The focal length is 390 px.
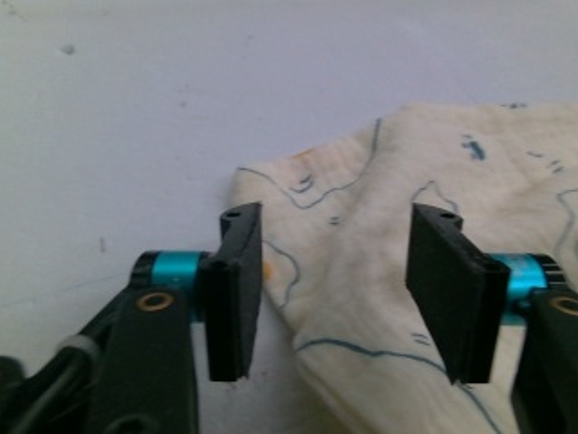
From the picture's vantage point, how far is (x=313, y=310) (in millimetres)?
104

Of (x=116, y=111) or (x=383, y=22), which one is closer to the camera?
(x=116, y=111)

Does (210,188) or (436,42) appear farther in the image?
(436,42)

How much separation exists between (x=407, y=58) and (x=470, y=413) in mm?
186

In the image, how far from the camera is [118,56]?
6.96 inches

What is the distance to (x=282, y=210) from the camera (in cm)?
13.3

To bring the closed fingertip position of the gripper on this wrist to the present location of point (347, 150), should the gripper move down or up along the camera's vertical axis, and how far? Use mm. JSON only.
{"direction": "up", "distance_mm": 36}

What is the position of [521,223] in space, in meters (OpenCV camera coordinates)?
(0.090, 0.002, 0.149)

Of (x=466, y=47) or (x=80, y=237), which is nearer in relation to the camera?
(x=80, y=237)

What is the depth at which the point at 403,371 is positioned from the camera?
0.093m

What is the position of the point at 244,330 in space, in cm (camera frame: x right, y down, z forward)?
(-0.9, 2.2, 7.8)

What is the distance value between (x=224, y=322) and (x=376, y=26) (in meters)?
0.216

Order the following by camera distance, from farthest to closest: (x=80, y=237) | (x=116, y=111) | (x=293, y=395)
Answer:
(x=116, y=111) → (x=80, y=237) → (x=293, y=395)

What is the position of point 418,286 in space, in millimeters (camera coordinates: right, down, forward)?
(31, 17, 94)

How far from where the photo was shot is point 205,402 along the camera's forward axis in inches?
4.15

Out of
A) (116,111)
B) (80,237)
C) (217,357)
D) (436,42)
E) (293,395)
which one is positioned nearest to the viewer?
(217,357)

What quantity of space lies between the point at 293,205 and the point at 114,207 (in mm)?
61

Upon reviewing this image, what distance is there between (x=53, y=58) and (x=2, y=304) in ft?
0.365

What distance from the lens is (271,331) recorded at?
10.9cm

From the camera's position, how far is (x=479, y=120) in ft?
0.632

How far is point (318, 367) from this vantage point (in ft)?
0.309

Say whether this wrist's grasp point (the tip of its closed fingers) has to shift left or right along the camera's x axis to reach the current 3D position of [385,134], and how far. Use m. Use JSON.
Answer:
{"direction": "right", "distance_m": 0.031}

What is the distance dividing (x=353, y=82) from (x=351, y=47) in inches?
1.19

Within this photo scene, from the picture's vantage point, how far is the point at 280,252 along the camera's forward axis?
120 mm

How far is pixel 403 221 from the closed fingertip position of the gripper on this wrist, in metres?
0.036

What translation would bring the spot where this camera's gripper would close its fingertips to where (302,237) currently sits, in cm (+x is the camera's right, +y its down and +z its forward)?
(-0.8, -0.1, 1.4)

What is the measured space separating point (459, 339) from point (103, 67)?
0.568ft
